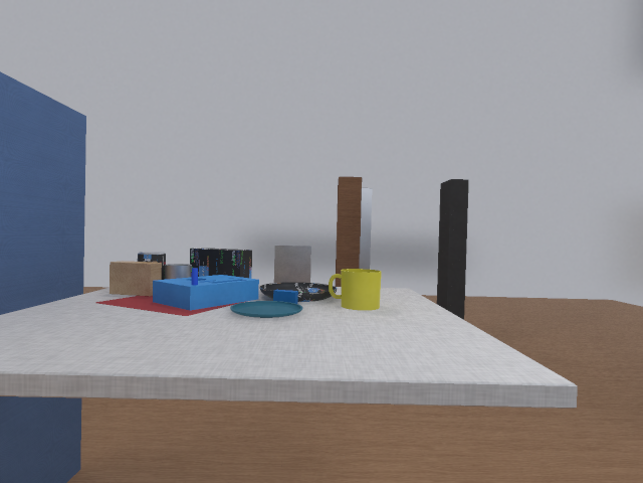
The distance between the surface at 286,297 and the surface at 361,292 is 7 inches.
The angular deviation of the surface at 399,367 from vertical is 90 degrees.
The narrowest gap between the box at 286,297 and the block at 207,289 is 3 inches.
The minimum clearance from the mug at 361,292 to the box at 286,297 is 3 inches.
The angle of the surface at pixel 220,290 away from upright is 0 degrees.
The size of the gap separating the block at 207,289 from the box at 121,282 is 3 inches.
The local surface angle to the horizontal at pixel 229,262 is 90 degrees.
